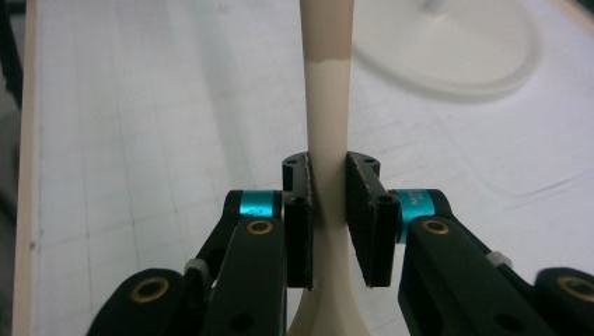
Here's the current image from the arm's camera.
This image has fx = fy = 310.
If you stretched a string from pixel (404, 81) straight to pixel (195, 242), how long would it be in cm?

20.6 cm.

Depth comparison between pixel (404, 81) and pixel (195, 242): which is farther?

Pixel (404, 81).

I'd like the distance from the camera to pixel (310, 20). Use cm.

8.6 cm.

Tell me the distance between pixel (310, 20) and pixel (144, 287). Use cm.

7.7 cm.

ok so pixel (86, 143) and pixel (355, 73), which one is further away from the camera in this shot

Pixel (355, 73).

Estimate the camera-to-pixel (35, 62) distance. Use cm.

23.5 cm.

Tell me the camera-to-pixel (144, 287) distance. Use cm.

4.9 cm.

